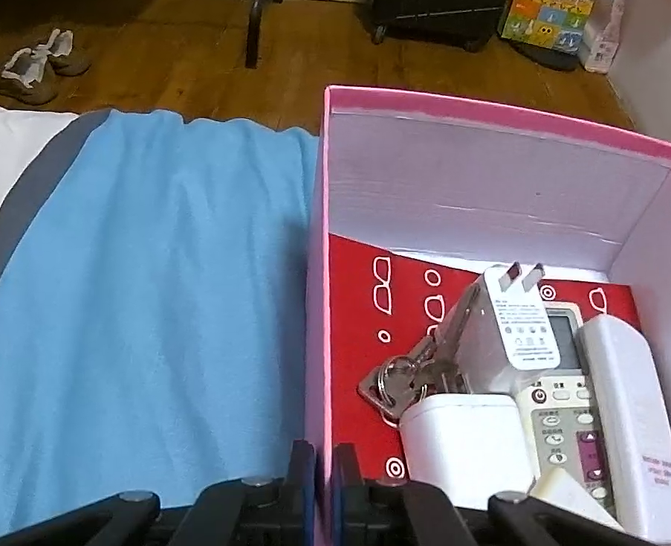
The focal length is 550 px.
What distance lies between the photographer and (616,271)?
32.1cm

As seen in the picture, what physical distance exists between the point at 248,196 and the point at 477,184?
14.0 cm

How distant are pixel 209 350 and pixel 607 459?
0.201m

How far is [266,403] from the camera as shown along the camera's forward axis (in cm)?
25.6

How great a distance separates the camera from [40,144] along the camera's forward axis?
35.5cm

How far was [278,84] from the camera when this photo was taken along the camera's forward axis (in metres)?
1.173

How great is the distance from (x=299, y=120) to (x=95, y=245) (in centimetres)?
85.7

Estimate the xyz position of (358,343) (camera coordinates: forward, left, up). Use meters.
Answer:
(0.258, -0.011, -0.032)

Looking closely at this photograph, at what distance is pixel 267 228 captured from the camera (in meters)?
0.323

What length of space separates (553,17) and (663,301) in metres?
1.446

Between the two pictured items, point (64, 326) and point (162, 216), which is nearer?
point (64, 326)

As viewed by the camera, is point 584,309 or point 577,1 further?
point 577,1

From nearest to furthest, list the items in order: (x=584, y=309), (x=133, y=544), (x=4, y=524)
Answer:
(x=133, y=544) → (x=4, y=524) → (x=584, y=309)

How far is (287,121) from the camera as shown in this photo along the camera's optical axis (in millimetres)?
1093

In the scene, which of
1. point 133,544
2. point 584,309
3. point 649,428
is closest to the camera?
point 133,544

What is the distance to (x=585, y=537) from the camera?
74 millimetres

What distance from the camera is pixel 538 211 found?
0.292m

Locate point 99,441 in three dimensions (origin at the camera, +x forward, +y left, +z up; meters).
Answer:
(0.231, 0.108, -0.075)

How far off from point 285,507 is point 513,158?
22.2 cm

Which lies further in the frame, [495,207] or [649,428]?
[495,207]

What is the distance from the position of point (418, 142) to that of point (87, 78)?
1.095m

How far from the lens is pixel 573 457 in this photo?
9.14 inches

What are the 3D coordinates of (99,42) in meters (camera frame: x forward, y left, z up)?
(1.206, 0.571, 0.584)
